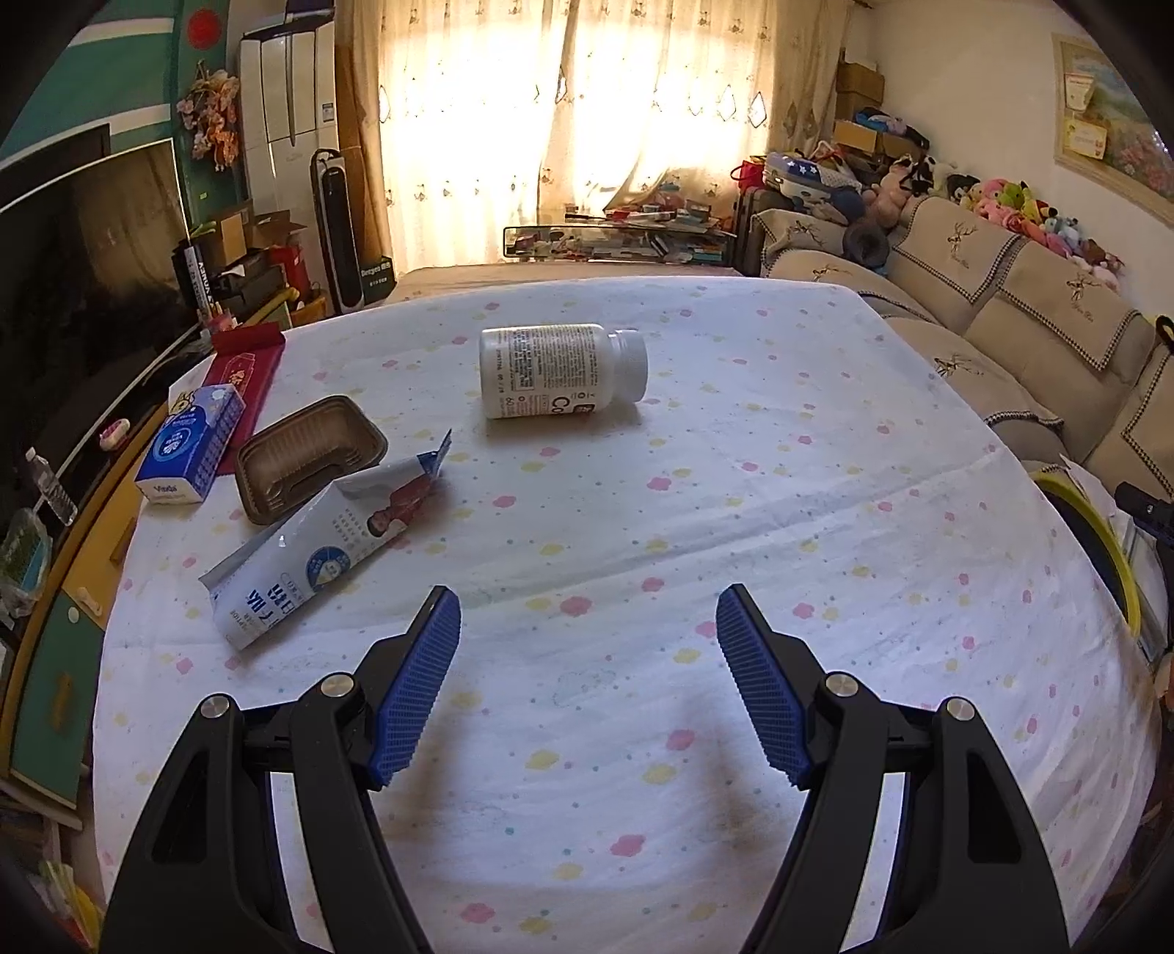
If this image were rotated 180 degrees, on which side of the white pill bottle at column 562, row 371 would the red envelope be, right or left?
Right

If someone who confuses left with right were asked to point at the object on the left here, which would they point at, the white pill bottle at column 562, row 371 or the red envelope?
The white pill bottle

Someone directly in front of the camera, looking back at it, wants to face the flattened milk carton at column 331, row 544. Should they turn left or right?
Right

